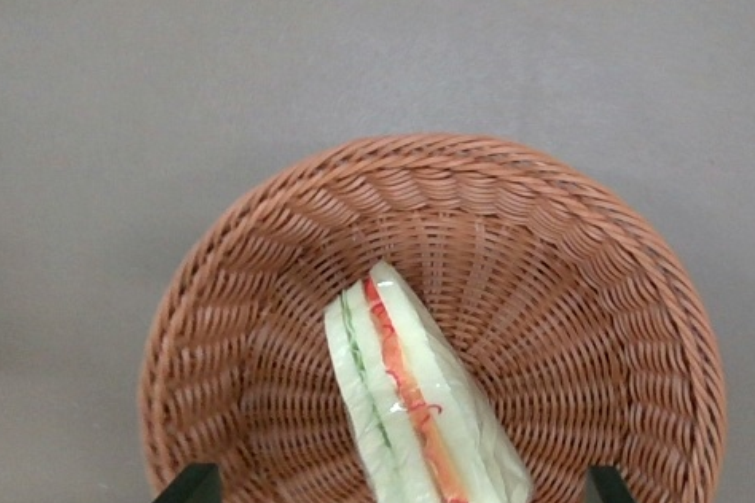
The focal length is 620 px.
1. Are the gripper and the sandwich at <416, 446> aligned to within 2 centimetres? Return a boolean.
false
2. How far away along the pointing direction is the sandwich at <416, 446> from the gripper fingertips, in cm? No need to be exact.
The fingertips would draw level with the sandwich at <416, 446> after a forward move of 9 centimetres.
